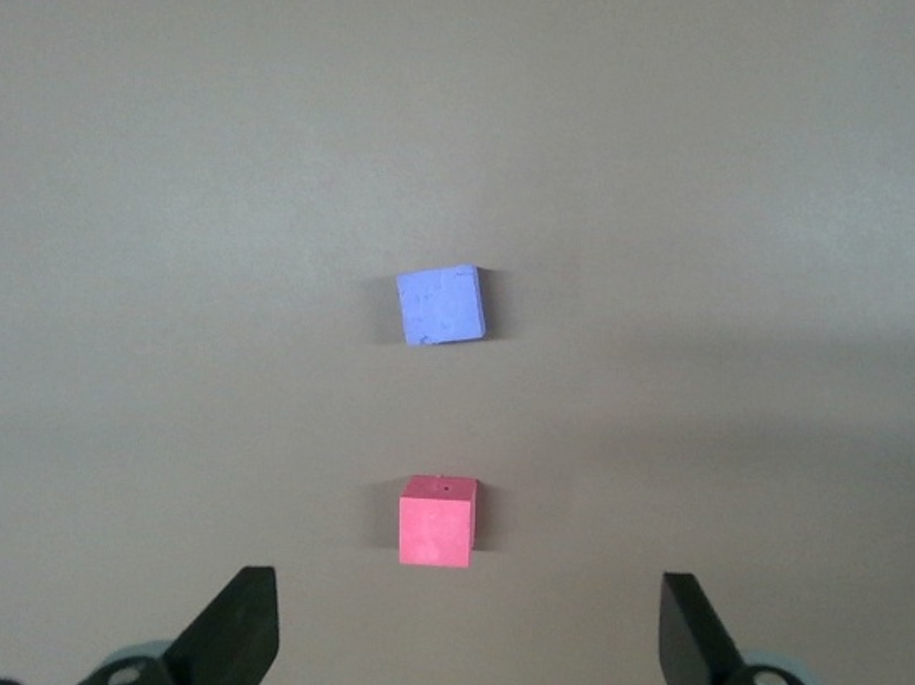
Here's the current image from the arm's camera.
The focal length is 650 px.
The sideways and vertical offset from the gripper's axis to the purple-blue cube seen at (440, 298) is 4.6cm to the left and 8.3cm up.
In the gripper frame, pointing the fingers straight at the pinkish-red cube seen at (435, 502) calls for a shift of 5.3cm to the left and 8.7cm down.
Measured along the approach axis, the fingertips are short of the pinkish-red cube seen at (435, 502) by 37.3cm.
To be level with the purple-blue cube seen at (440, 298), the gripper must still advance 36.5cm.
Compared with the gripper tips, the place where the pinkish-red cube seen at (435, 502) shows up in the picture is higher.
